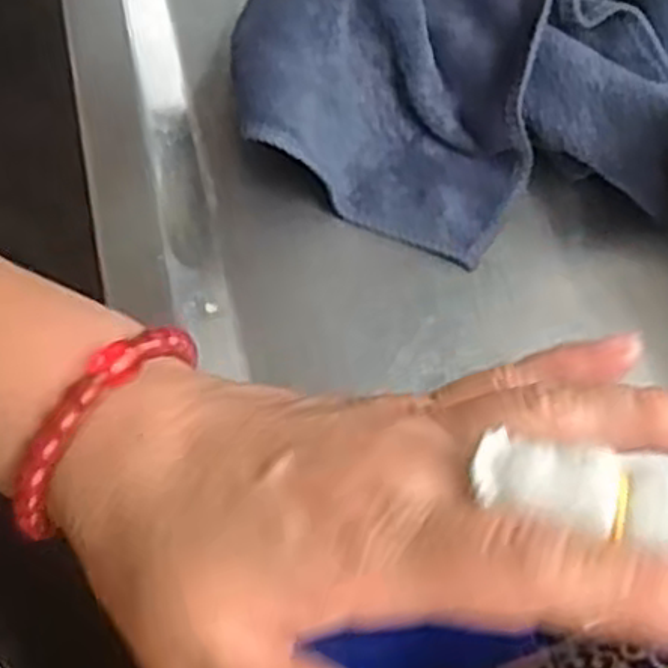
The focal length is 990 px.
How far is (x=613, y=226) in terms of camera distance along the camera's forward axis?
0.398m

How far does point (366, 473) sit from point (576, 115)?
203mm

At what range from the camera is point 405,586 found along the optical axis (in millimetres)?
206

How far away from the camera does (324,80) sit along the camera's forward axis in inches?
14.56

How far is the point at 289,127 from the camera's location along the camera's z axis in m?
0.361

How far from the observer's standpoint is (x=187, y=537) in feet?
0.720

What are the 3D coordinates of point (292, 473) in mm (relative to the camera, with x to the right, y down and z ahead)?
(-9, 30, 225)

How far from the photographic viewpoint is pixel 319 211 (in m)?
0.387

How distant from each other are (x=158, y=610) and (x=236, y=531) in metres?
0.024

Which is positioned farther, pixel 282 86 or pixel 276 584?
pixel 282 86

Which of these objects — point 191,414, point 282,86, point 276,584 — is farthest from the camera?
point 282,86

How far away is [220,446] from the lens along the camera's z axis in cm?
23.6

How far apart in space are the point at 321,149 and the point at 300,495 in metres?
0.188

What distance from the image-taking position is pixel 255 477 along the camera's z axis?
225 millimetres

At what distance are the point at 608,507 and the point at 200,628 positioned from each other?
0.289 feet

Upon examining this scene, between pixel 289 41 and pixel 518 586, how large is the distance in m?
0.240

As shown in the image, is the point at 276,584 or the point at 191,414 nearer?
the point at 276,584

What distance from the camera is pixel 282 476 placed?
22.4cm

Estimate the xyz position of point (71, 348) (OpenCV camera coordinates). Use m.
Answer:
(-0.066, 0.003, 0.257)

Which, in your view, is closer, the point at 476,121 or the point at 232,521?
the point at 232,521

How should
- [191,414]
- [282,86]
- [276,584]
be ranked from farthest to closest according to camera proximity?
1. [282,86]
2. [191,414]
3. [276,584]

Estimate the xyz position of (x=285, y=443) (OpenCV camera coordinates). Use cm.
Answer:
(-1.1, 2.5, 23.2)

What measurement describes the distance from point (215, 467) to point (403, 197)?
188 mm
